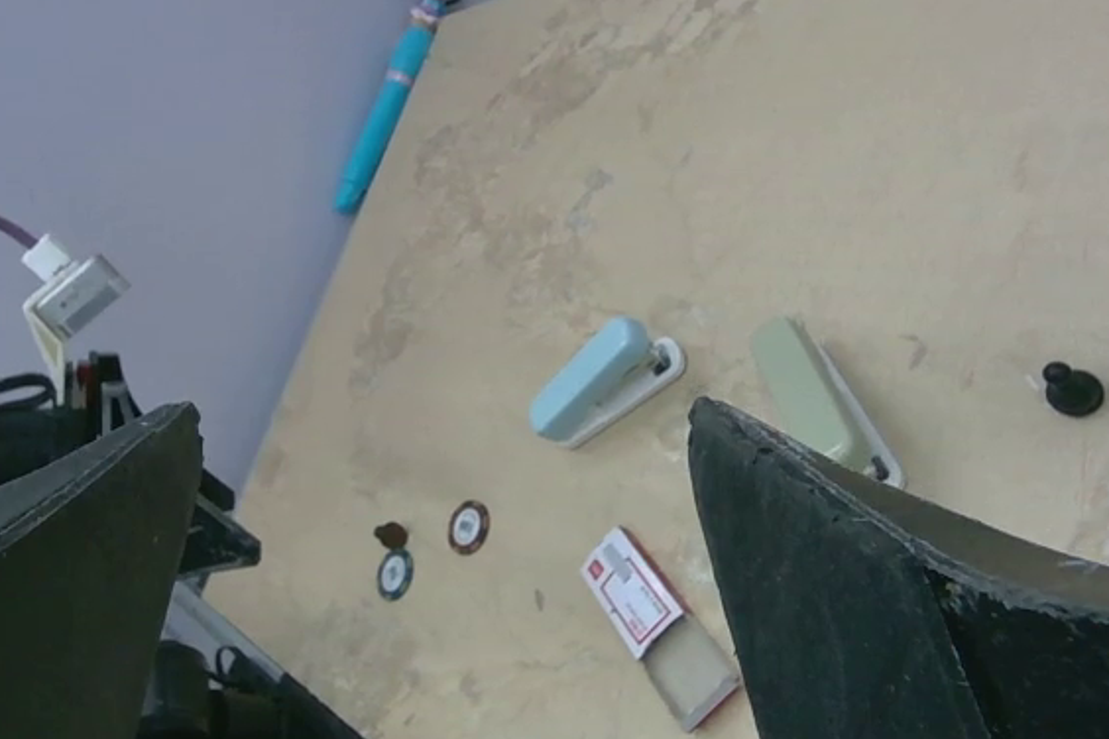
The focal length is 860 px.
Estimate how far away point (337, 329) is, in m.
0.89
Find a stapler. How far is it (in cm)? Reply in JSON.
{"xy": [624, 366], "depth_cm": 52.4}
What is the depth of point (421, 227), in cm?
84.9
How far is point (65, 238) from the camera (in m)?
0.84
